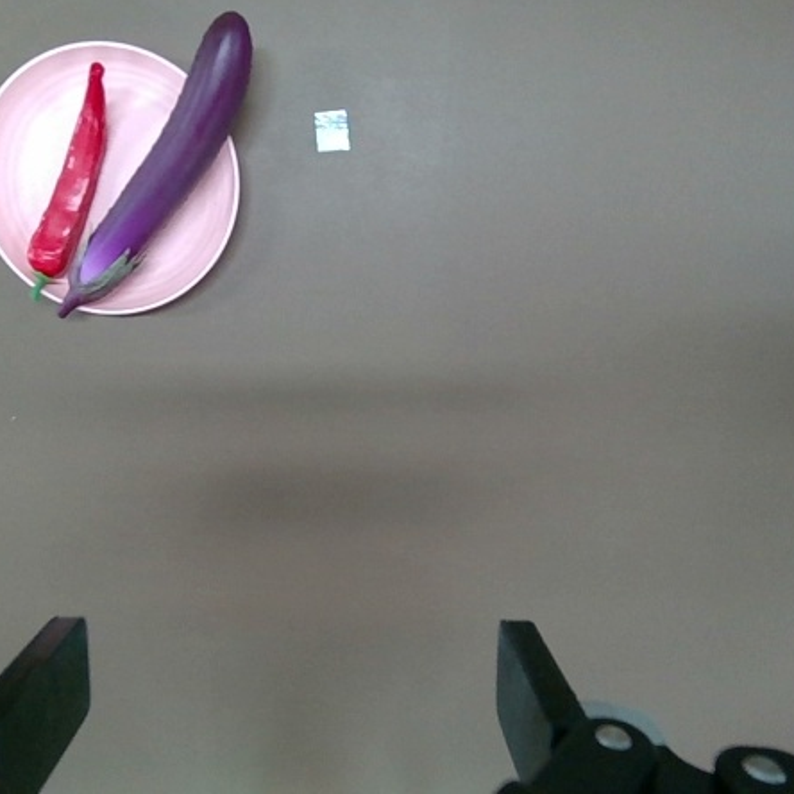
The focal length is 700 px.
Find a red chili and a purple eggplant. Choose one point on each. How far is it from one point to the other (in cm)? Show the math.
Red chili: at (54, 244), depth ≈ 51.5 cm
Purple eggplant: at (197, 127), depth ≈ 47.7 cm
Offset across the image ≈ 13.6 cm
Depth offset = 51.5 - 47.7 = 3.8 cm
Distance = sqrt(offset across the image^2 + depth offset^2) = sqrt(13.6^2 + 3.8^2) = 14.1 cm
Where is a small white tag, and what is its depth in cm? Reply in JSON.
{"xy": [331, 124], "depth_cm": 53.5}
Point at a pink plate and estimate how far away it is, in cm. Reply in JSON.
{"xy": [31, 115], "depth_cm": 52.2}
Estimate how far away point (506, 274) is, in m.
0.56
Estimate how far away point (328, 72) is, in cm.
52.8
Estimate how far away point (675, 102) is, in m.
0.54
